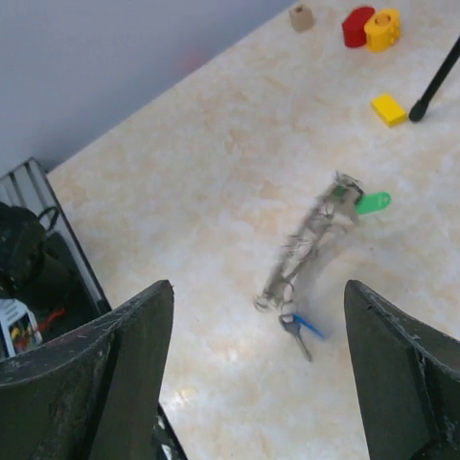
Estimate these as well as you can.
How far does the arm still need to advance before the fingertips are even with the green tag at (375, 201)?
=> 10.1 inches
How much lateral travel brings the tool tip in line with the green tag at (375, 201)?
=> 5.0 inches to the right
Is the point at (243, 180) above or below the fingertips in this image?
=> above
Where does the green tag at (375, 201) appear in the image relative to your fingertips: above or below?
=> above
